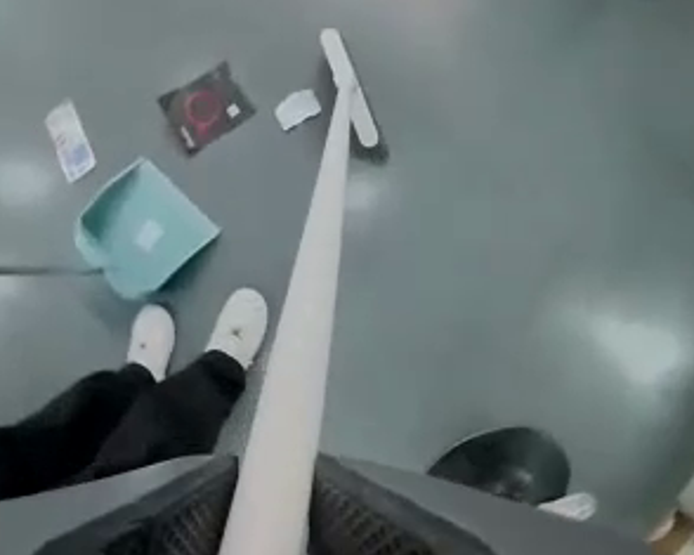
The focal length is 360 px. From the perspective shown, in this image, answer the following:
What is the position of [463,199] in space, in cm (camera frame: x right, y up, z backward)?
(26.5, 17.3, -80.0)

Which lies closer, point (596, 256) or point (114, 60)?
point (114, 60)

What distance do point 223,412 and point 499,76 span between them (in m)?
0.944

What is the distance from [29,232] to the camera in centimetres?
70.7

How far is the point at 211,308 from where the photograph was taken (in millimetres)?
774

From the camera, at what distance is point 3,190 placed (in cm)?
68.5

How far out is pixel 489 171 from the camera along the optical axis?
31.49 inches

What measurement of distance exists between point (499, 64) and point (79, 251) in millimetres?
1127

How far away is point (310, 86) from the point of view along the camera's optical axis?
2.439 feet

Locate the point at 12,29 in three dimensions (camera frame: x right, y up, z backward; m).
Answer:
(-0.938, 0.759, -0.632)

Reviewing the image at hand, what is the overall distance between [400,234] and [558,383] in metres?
0.569

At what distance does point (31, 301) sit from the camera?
0.745m

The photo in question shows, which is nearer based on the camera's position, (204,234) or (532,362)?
(204,234)

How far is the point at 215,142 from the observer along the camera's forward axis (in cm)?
73.5

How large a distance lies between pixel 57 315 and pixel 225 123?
2.236 feet

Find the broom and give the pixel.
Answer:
(308,289)

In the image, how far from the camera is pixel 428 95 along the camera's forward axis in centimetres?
77.0

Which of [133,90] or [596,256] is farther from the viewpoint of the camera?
[596,256]
